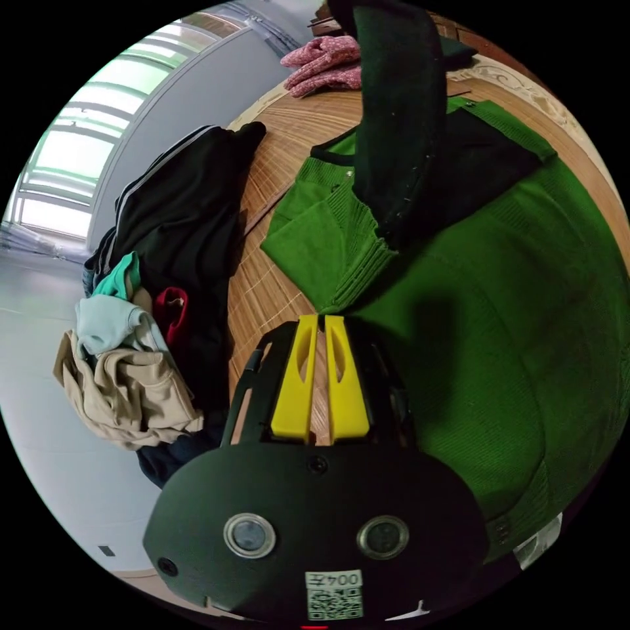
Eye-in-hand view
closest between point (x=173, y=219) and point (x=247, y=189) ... Point (x=173, y=219).
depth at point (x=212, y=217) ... 27 centimeters.
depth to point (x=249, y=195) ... 31 centimeters.
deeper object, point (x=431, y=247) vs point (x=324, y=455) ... Point (x=431, y=247).
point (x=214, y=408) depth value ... 28 centimeters.
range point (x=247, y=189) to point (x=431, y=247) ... 38 centimeters.
